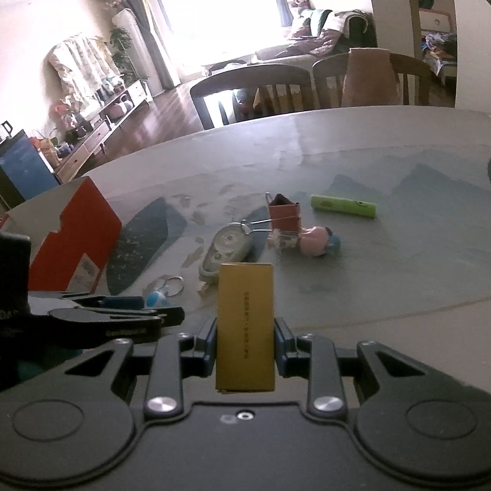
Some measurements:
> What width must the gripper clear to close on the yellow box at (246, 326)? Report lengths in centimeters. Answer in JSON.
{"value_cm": 2.6}
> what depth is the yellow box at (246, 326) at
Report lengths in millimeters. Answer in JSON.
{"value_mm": 126}
